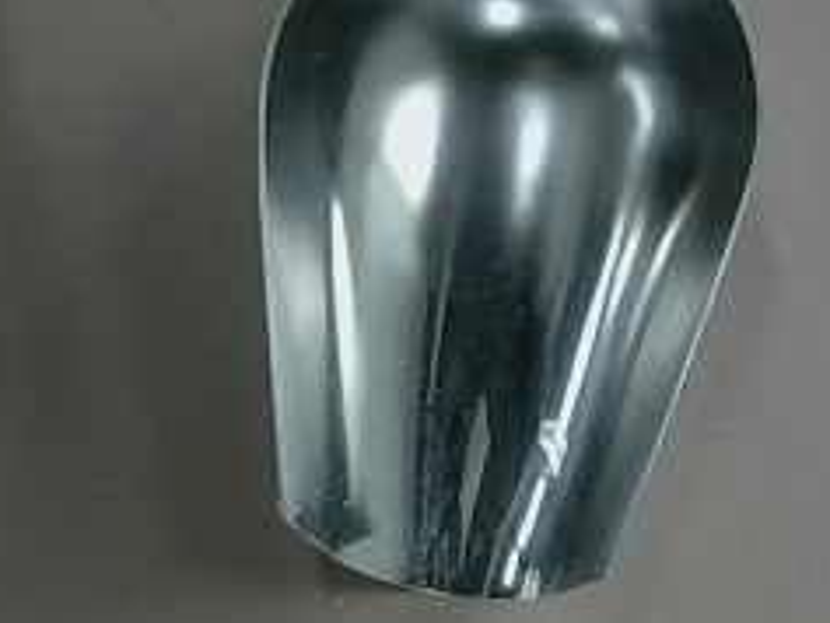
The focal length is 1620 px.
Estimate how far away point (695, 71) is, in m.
0.31
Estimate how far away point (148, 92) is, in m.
0.36
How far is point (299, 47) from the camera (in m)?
0.31
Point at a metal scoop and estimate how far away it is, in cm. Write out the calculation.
Position in the image: (506, 229)
Edge pixels: (264, 75), (751, 75)
Size in the image = 751 - 264 = 487 px
Physical size ≈ 9.4 cm
Depth = focal length × physical size / size in the image = 1620 × 9.4 / 487 = 31.3 cm
